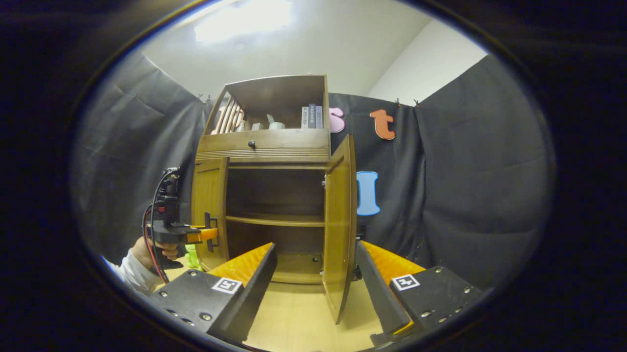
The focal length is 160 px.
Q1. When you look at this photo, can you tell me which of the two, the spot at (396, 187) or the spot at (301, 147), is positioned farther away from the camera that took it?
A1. spot at (396, 187)

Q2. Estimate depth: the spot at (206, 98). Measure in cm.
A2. 100.8

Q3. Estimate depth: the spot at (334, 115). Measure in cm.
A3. 100.3

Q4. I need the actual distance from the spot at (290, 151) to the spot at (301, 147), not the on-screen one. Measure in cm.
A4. 4.6

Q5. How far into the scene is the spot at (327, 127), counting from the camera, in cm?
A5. 57.6

